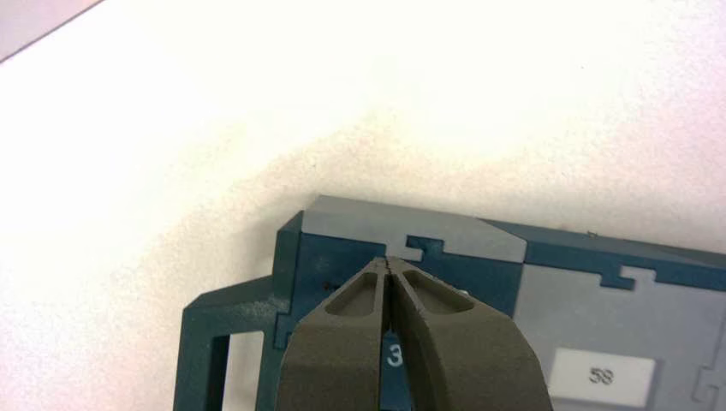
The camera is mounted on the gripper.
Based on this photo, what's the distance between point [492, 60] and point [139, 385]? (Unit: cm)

My estimate is 32.3 centimetres.

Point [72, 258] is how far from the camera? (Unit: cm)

Point [72, 258] sits about 24.2 centimetres away.

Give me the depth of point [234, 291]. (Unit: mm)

176 millimetres, roughly.

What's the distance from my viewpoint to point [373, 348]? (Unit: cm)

That's 7.3 centimetres.

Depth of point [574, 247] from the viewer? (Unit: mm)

Its depth is about 165 millimetres.

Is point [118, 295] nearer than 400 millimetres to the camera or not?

yes

